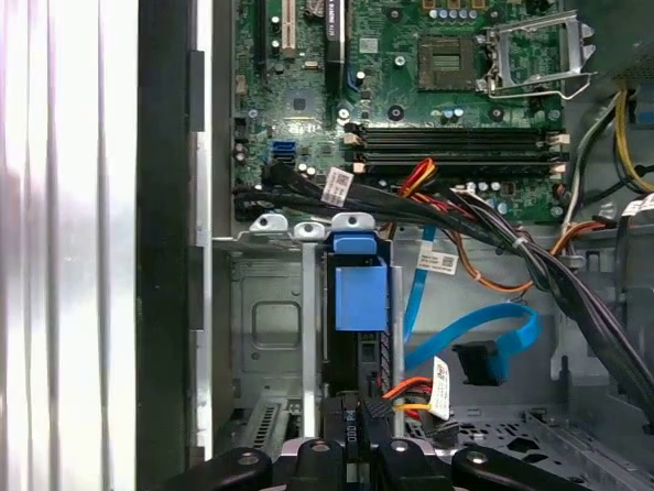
Distance from the motherboard at (415, 80) to the disk at (360, 295), in cm? Number only. -> 20.9
Between the surface at (228, 184) and the surface at (117, 15), what's the distance, in cm? Number only. -> 17.0
More than 70 centimetres between the camera and the motherboard at (415, 80)? True or false? -> false
Find the depth of the surface at (218, 421). (Unit: cm) Number only. -> 25.7
